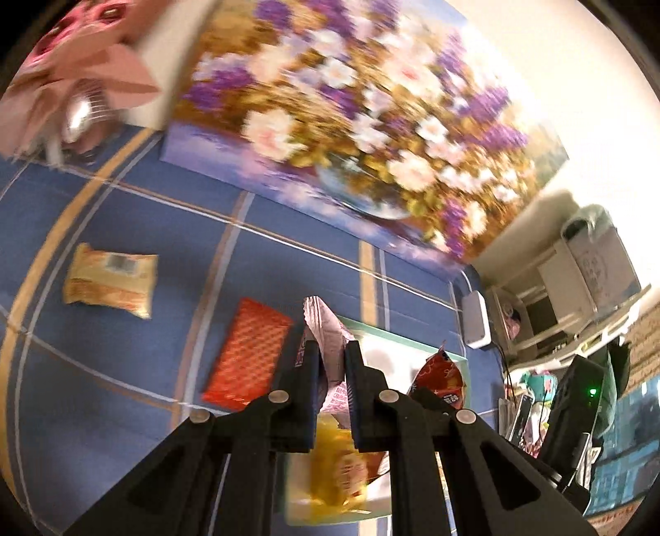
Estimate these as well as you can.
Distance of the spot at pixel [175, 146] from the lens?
Around 11.0 inches.
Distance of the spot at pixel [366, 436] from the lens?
Around 2.5 inches.
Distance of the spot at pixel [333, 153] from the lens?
Around 12.2 inches.
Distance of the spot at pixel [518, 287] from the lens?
Around 28.4 inches.
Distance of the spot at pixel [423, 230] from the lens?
Around 16.0 inches.
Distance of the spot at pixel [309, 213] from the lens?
Around 15.0 inches.
